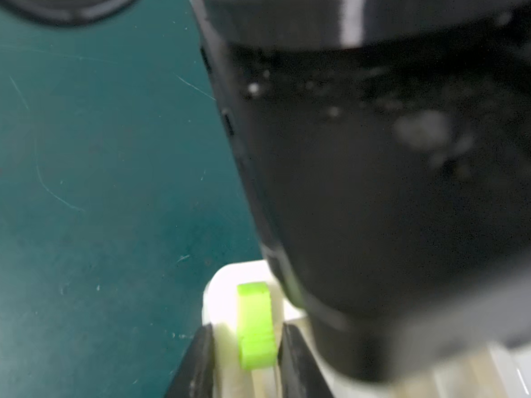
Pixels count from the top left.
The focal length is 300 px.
Query: What width must the gripper clear to close on the green slider at [252, 325], in inches?
Result: 0.5 inches
Query: How much distance separates the camera from the green slider at [252, 325], in inches?
Result: 3.8 inches
